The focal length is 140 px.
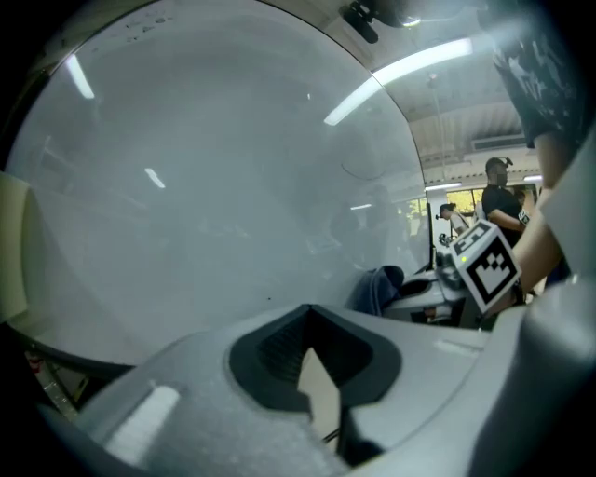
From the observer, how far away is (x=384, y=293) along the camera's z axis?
0.549 feet

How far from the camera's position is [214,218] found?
131mm

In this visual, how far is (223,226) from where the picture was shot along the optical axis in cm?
13.6

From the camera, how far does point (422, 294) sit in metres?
0.148

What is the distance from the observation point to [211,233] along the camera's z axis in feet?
0.426

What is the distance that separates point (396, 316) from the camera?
0.147m

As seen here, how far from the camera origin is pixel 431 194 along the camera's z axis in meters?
2.974

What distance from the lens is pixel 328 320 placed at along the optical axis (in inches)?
3.30

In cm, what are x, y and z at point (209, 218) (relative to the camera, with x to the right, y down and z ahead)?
(-9.5, -2.0, 12.9)

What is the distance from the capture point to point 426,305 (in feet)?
0.418
